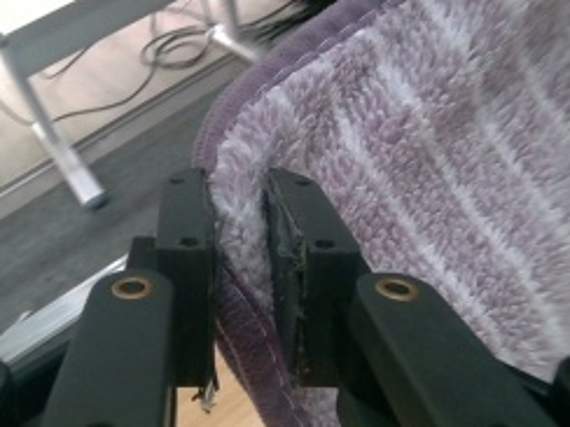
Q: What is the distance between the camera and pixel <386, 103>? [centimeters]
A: Pixel <386, 103> sits about 12.4cm away.
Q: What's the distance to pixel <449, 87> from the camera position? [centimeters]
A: 13.1cm from the camera.
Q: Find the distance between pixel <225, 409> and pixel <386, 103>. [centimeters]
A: approx 31.3cm
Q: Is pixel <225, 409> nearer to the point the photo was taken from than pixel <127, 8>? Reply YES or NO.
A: YES
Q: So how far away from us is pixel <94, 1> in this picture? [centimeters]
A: The camera is 145.2cm from pixel <94, 1>.
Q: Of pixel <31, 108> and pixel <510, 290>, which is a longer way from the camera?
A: It would be pixel <31, 108>.
